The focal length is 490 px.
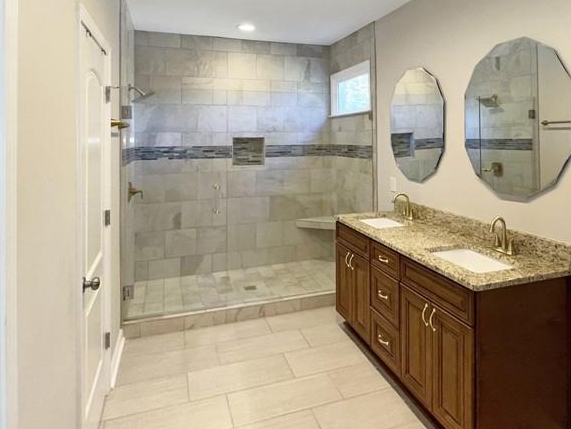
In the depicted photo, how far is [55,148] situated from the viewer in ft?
5.40

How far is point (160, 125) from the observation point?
5.01 meters

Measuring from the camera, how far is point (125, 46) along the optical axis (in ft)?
12.7

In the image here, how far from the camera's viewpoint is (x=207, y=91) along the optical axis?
5094 millimetres

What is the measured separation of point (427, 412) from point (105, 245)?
78.7 inches

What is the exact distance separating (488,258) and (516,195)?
14.2 inches

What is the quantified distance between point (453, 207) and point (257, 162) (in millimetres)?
2694

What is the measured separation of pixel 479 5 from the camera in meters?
2.74

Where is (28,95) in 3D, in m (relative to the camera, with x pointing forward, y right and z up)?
(1.35, -0.63, 0.29)

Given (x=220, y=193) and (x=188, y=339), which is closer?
(x=188, y=339)

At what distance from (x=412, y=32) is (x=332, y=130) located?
1.93 m

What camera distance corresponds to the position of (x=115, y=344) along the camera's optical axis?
3314 mm

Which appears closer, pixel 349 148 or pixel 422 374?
pixel 422 374

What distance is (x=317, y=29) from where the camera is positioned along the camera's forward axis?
453cm

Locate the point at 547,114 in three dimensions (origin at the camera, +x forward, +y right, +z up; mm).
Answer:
(2245, 1254, 475)

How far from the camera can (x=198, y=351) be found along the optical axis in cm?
352

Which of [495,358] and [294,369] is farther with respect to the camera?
[294,369]

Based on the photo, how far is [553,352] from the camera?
80.9 inches

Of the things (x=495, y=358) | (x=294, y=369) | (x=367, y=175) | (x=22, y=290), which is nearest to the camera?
(x=22, y=290)

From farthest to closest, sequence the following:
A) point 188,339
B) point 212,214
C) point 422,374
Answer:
point 212,214, point 188,339, point 422,374

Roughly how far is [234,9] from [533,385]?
3.34 m

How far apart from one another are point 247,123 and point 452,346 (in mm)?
3668

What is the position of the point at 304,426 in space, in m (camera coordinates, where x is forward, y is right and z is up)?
(2.46, 0.10, -1.11)
